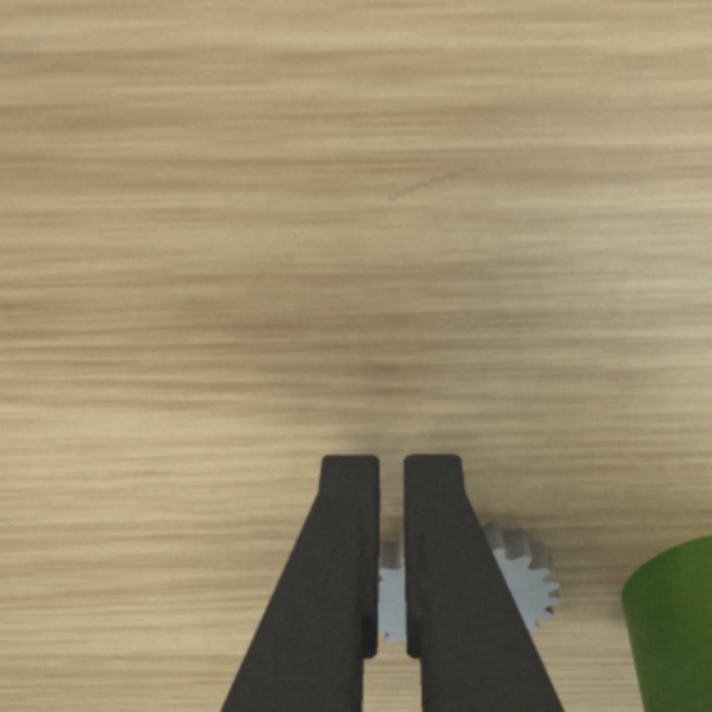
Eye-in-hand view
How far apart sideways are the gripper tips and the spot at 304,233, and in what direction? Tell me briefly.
Estimate: 0.5 in to the left.
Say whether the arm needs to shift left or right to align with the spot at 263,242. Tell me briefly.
Should be left.
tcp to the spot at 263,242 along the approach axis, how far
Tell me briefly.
Something like 0.6 in.
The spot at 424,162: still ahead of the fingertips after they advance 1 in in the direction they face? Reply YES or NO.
NO
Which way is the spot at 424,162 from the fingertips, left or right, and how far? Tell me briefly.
About 0.2 in to the right.
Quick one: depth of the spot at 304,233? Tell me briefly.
About 3.7 in.
